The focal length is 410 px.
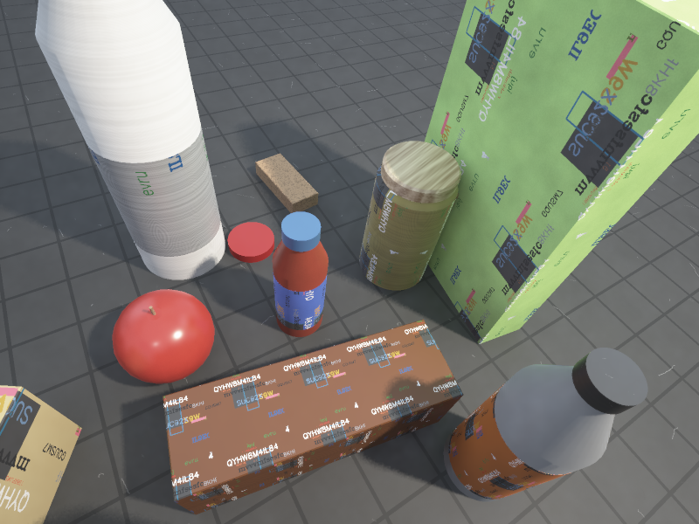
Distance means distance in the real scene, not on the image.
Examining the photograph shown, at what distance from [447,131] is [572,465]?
28.3 centimetres

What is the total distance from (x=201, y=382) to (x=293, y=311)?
0.345ft

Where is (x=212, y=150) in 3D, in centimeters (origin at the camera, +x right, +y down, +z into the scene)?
(-18.8, -15.3, 56.2)

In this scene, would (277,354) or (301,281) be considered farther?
(277,354)

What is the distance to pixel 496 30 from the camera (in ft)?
0.98

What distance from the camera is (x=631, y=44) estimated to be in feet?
0.71

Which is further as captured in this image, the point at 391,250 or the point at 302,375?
the point at 391,250

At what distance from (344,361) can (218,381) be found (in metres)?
0.09

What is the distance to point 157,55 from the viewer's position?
26.3 cm

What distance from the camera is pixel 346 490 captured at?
328 millimetres

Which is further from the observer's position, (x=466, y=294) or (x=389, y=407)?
(x=466, y=294)

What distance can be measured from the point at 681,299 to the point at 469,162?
1.128 feet

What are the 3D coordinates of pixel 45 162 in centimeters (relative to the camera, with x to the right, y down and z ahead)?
(-38.3, -12.6, 51.5)

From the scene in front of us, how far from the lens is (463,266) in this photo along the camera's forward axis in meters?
0.41

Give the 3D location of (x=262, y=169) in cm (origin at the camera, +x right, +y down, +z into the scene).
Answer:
(-11.1, -11.7, 51.9)

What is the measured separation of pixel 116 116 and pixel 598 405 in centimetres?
33.7

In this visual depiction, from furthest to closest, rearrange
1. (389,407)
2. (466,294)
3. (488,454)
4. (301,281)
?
1. (466,294)
2. (301,281)
3. (389,407)
4. (488,454)

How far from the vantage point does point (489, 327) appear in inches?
15.62

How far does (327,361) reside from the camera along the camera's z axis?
12.46 inches

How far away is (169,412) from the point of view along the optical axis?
28.1cm

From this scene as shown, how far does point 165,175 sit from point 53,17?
11.7 cm

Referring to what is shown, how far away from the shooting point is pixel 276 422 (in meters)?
0.28

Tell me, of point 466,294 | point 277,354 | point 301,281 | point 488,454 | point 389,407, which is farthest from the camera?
point 466,294
